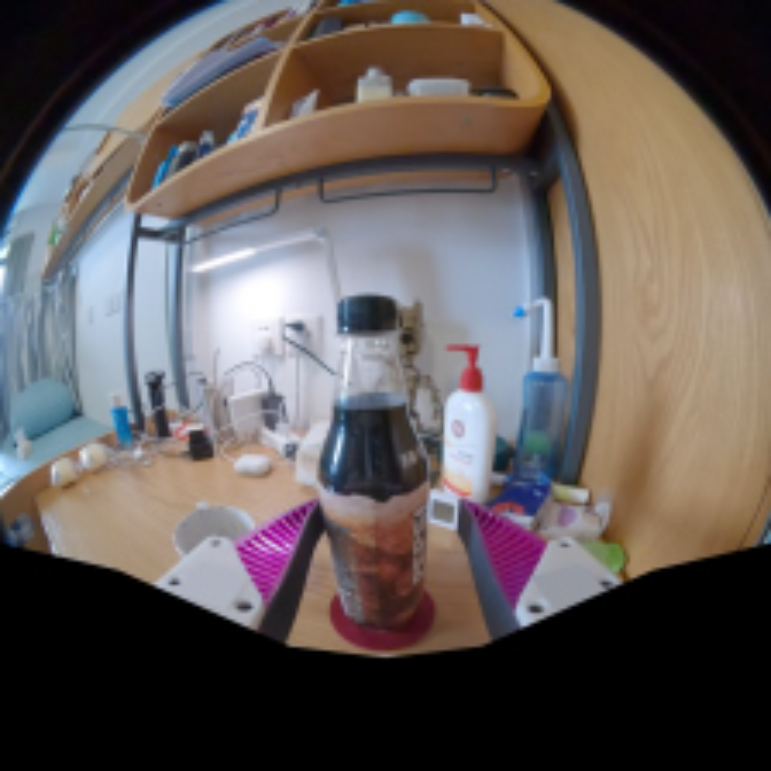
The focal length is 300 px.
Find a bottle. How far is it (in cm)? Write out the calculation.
Pixel: (373, 466)
Endpoints: (321, 462), (425, 462)
Span in pixels = 425 − 321 = 104 px
Actual span ≈ 5.1 cm
Depth = focal length × actual span ÷ span in pixels = 300 × 5.1 ÷ 104 = 14.7 cm
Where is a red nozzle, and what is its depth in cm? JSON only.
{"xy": [473, 376], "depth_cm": 34.1}
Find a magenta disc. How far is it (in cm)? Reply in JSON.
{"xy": [370, 638], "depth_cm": 16.9}
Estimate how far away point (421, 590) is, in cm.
17.5
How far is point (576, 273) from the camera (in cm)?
32.1
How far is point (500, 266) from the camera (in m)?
0.53
